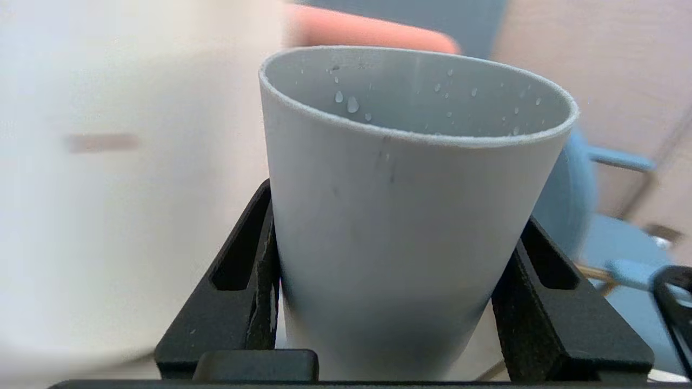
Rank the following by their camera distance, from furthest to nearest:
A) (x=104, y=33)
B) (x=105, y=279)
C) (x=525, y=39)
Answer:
(x=525, y=39), (x=105, y=279), (x=104, y=33)

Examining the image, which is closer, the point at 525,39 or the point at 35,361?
the point at 35,361

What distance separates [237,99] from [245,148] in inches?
1.13

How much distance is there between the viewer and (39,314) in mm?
185

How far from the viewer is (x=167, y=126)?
15.7cm

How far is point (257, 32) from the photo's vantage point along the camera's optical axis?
183mm

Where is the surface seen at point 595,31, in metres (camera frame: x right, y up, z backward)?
(0.667, 0.452, -0.937)

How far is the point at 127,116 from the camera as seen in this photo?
14.6 cm

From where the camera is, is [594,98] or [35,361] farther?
[594,98]

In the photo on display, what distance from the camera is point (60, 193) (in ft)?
0.49

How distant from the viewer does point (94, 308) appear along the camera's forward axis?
0.18m

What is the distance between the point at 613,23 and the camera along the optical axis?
3.010 feet

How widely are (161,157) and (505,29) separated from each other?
110.3 cm

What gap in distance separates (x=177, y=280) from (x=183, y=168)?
0.222 ft

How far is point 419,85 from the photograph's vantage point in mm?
117

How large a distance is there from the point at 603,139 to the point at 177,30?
1.25 meters

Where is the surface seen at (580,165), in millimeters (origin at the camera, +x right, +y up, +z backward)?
(375, 55, -562)

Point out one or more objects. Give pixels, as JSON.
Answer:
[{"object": "cup", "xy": [400, 215]}]
